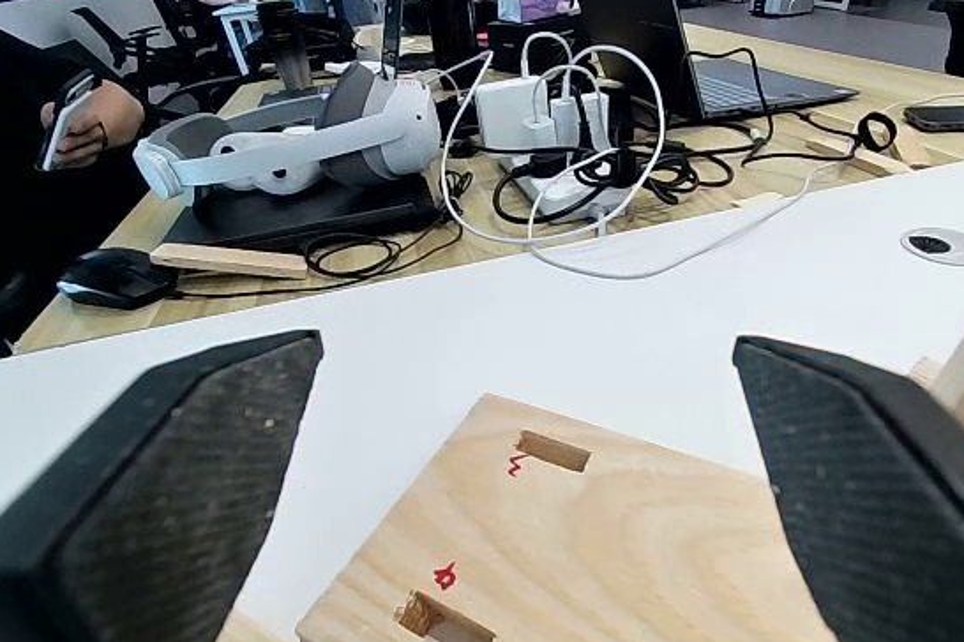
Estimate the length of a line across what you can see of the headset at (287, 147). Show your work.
Actual size ≈ 27.4 cm
Endpoints: (153, 189), (431, 103)
Apparent size = sqrt((431 - 153)^2 + (189 - 103)^2) = 291 px
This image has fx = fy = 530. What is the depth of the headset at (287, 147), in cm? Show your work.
Depth = focal length * actual size / apparent size = 530 * 27.4 / 291 = 49.9 cm
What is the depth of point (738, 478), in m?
0.232
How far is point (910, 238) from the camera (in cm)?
43.2
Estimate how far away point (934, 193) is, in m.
0.493
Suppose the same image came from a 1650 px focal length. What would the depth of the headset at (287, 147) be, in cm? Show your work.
Depth = focal length * actual size / apparent size = 1650 * 27.4 / 291 = 155.4 cm
